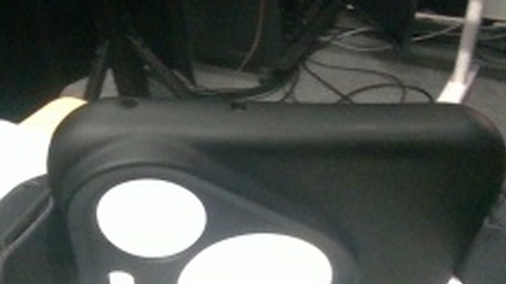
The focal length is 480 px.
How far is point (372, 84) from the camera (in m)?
1.685
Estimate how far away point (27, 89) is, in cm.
139.3
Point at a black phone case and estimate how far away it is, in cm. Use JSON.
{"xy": [271, 260], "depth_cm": 8.4}
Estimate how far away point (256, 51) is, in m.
1.636
